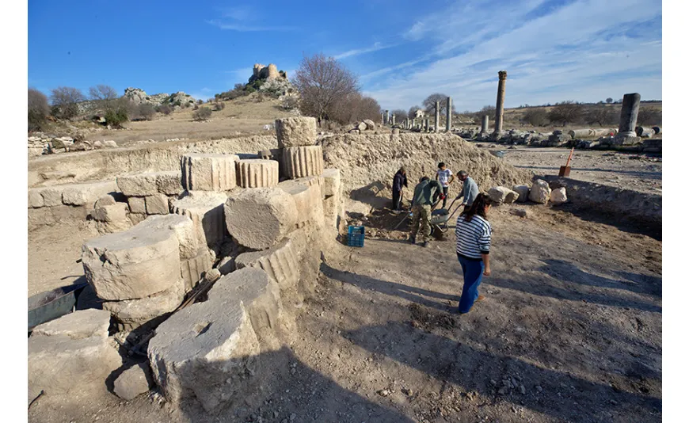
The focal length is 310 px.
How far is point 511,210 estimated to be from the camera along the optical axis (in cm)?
797

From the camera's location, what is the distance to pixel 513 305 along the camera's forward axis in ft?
13.1

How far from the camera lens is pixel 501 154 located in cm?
1193

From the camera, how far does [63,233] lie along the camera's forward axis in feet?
21.9

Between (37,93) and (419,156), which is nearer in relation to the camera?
(419,156)

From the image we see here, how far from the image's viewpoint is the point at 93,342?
2488 mm

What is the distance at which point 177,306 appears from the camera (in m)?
3.31

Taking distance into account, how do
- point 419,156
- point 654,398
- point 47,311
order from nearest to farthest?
point 654,398 → point 47,311 → point 419,156

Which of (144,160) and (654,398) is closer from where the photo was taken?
(654,398)

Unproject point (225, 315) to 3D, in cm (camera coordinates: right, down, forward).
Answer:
(-100, 87, 259)

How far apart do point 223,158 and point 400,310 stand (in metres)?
3.23

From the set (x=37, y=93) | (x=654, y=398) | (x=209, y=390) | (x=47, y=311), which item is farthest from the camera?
(x=37, y=93)

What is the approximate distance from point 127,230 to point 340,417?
2899 mm

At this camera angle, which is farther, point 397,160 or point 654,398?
point 397,160

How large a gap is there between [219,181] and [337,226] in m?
2.64

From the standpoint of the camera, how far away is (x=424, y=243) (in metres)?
6.11

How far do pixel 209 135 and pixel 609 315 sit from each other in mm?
14638

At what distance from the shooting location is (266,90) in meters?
45.7

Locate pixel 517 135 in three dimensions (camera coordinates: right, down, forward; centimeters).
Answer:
(1191, -520, 2133)

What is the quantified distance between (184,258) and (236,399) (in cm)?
194

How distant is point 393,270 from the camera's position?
497 centimetres

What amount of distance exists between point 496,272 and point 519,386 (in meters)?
2.27

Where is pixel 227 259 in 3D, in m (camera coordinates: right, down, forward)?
(-1.45, 0.60, 3.85)
